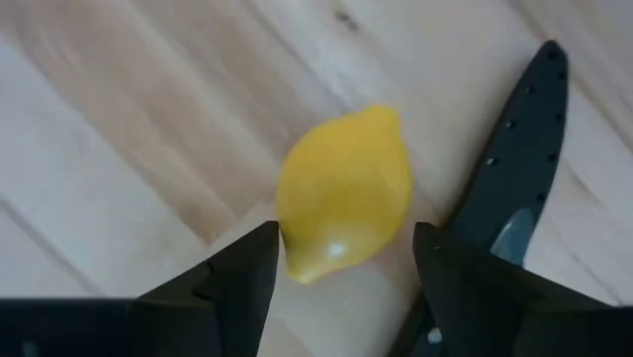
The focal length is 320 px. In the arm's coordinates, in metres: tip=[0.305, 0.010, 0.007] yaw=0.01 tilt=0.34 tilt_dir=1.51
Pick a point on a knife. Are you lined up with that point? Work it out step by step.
Knife: at (516, 169)
Going straight down, the gripper lands at: (351, 235)
Error right in the image ≈ 0.065 m
Error up in the image ≈ 0.022 m
Image right, in the arm's axes = (cos(yaw), sin(yaw)) = (cos(0.01), sin(0.01)) = (1.000, 0.010)
Image up, in the arm's axes = (-sin(yaw), cos(yaw)) = (-0.010, 1.000)
Move = error right × image right + error up × image up = 0.065 × (1.000, 0.010) + 0.022 × (-0.010, 1.000) = (0.065, 0.023) m
Goal = tip + move = (0.305, 0.010) + (0.065, 0.023) = (0.370, 0.033) m
Length of the move = √(0.065² + 0.023²) = 0.069 m
Lined up (within 0.02 m)? 0.069 ≥ 0.02, so no
